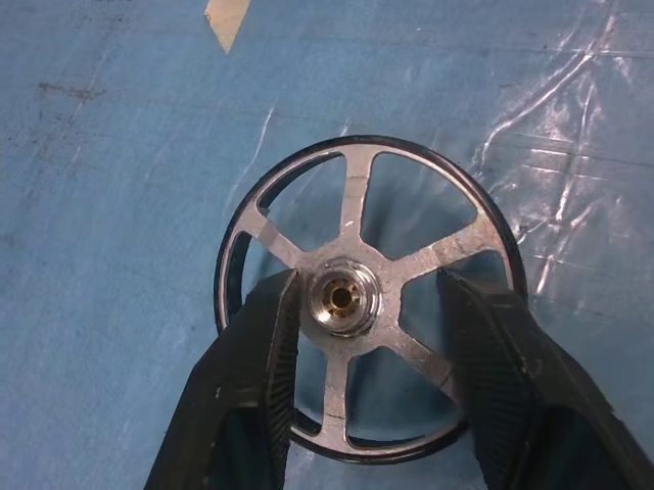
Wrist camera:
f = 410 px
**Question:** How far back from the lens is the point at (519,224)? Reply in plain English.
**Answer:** It's roughly 11.4 cm from the lens.

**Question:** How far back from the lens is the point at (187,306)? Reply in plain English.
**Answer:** It's roughly 15.3 cm from the lens.

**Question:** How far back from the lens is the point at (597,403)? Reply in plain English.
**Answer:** It's roughly 6.2 cm from the lens.

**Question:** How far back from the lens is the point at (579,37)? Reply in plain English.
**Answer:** It's roughly 11.9 cm from the lens.

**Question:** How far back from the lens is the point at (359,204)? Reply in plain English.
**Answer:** It's roughly 10.7 cm from the lens.

